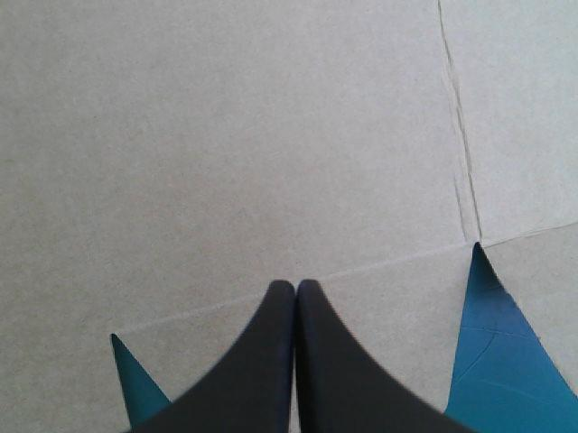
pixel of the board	(x=226, y=135)
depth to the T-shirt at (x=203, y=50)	Not in frame
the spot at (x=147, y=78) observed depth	201 millimeters
